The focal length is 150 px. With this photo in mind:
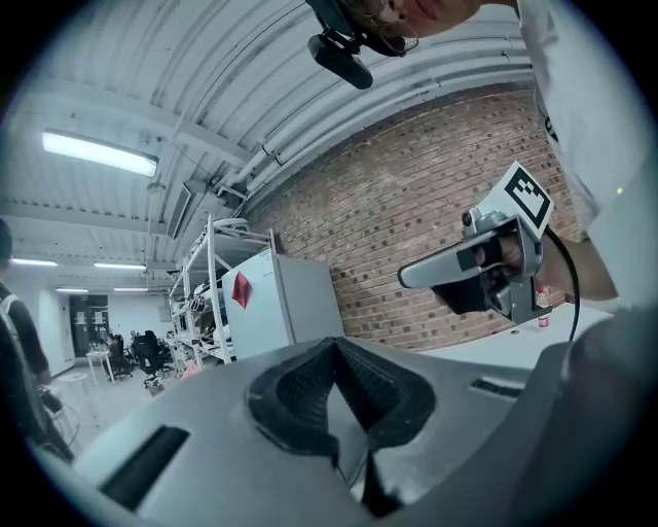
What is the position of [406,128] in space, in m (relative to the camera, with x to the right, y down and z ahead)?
(0.614, -1.072, 0.929)

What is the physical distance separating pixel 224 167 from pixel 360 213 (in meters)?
1.69

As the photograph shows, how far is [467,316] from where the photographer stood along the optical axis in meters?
0.73

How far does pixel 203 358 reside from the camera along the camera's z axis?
56.58 inches

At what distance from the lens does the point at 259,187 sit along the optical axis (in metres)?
1.47

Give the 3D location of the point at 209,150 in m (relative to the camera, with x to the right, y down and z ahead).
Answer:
(-1.085, -1.015, 1.013)

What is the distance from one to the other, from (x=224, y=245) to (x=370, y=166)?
1.36 metres

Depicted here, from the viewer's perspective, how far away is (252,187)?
1432 mm

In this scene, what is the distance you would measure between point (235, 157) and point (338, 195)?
3.586ft

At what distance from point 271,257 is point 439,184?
110.7cm

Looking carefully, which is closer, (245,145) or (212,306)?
(212,306)

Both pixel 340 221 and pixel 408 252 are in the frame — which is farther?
pixel 340 221

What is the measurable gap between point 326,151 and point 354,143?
28.1 centimetres

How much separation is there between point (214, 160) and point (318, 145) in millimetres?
1201

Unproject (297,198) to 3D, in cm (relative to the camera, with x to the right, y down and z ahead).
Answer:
(-30.6, -62.8, 142.7)

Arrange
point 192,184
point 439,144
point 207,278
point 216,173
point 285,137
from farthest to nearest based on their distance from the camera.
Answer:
point 207,278, point 216,173, point 192,184, point 285,137, point 439,144

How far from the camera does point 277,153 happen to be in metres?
1.23

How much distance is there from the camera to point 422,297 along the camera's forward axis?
0.88 meters

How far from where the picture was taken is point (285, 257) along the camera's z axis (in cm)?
75.5

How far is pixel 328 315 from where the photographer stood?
92.8cm

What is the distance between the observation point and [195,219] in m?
1.66

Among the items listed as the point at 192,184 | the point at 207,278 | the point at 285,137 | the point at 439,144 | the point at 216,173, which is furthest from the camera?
the point at 207,278

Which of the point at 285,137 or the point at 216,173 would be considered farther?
the point at 216,173
